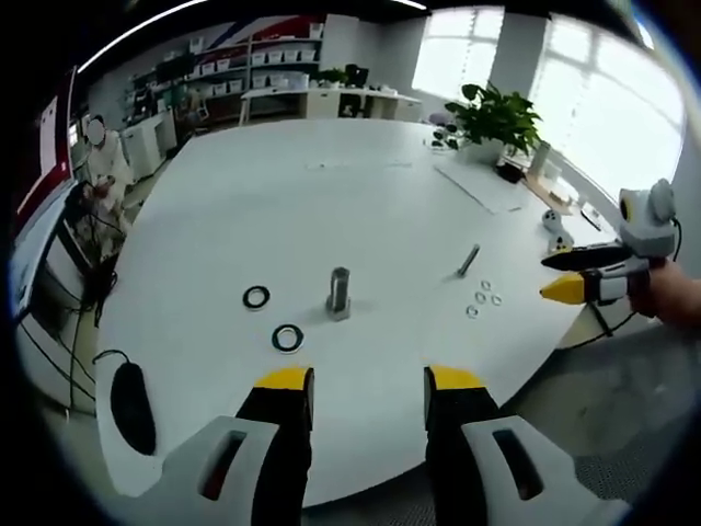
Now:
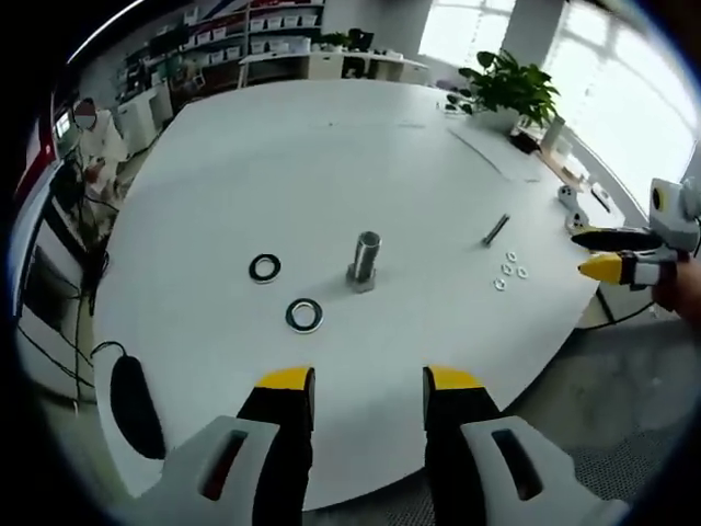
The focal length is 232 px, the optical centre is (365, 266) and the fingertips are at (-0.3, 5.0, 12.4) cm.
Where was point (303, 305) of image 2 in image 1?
[286, 330]
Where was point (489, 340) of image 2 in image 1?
[461, 363]
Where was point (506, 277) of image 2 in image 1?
[480, 305]
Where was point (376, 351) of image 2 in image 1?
[351, 371]
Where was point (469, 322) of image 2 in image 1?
[441, 347]
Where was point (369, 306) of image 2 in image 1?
[347, 332]
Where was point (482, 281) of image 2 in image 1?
[457, 309]
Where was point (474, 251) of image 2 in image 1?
[450, 282]
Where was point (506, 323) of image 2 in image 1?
[479, 347]
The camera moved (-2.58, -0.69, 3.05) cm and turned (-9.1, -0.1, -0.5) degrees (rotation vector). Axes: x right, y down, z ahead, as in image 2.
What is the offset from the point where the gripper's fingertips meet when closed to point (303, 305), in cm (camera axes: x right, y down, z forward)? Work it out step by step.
Match in image 1: (286, 330)
Lens distortion: too large to triangulate
Estimated depth ≈ 22.0 cm
Right of the camera ≈ -6.1 cm
Down from the camera ≈ 3.9 cm
Offset = (right, down, depth) - fingertips = (-6.1, 3.9, 22.0) - (-0.3, 5.0, 12.4) = (-5.8, -1.1, 9.6) cm
Between the fingers? no
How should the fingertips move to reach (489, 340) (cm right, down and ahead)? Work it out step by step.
Match in image 1: (461, 363)
Lens distortion: too large to triangulate
Estimated depth ≈ 22.5 cm
Right of the camera ≈ 13.9 cm
Down from the camera ≈ 8.3 cm
Offset = (right, down, depth) - fingertips = (13.9, 8.3, 22.5) - (-0.3, 5.0, 12.4) = (14.2, 3.3, 10.1) cm
Between the fingers? no
